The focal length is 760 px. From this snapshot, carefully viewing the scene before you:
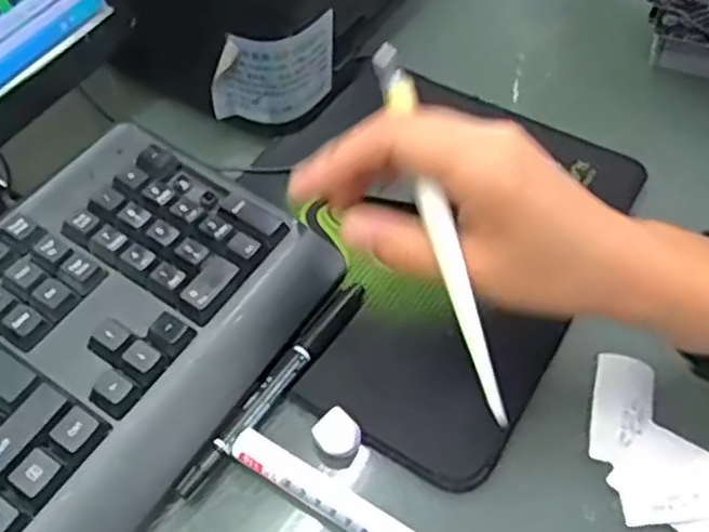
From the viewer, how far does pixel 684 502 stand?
0.344m

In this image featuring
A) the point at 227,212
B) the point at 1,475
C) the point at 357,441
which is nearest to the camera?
the point at 1,475

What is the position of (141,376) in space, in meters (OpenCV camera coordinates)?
(-0.099, 0.051, 0.346)

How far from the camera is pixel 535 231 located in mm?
292

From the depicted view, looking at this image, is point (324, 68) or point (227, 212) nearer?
point (227, 212)

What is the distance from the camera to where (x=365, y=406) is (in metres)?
0.369

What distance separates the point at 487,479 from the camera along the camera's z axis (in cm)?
35.4

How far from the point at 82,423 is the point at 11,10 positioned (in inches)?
8.18

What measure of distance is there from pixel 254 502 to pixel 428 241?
0.470 ft

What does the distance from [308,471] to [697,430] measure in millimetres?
185

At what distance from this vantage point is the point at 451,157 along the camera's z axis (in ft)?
0.937

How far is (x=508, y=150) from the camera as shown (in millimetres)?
291

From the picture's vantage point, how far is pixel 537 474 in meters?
0.359

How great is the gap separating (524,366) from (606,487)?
0.218 ft

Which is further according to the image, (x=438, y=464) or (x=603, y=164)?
(x=603, y=164)

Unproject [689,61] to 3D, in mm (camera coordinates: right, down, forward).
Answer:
(227, -140, 533)

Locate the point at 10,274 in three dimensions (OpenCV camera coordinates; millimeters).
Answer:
(-170, 4, 366)

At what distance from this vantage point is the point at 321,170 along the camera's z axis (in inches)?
12.17

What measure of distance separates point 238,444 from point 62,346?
0.096 metres

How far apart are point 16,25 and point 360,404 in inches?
10.11

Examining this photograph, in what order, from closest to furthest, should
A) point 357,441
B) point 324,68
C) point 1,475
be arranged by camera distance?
point 1,475
point 357,441
point 324,68

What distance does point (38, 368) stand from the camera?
13.52 inches

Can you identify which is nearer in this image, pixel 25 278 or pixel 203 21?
pixel 25 278
